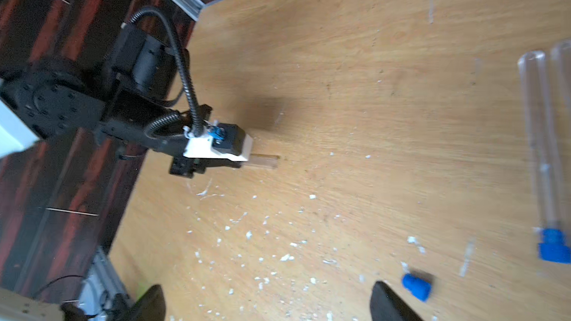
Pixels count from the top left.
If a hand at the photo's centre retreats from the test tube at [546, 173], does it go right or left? left
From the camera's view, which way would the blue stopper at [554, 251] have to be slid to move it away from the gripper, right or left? right
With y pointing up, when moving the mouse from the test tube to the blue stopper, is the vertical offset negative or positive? negative
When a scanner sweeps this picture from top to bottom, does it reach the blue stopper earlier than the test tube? no
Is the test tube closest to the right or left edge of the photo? right
